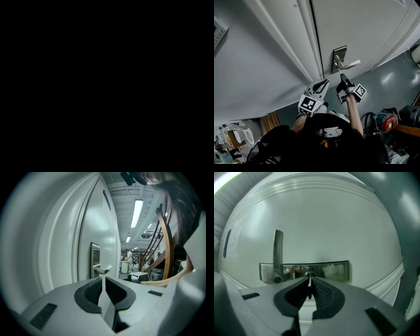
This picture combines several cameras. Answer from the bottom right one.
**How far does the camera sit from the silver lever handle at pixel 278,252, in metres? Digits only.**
0.108

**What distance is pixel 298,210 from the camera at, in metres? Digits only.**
0.192

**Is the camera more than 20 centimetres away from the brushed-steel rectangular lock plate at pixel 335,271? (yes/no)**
No

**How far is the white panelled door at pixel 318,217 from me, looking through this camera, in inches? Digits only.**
7.6

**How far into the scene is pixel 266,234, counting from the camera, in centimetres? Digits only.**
17.0

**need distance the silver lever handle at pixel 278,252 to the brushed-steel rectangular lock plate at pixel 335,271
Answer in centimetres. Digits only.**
16.4

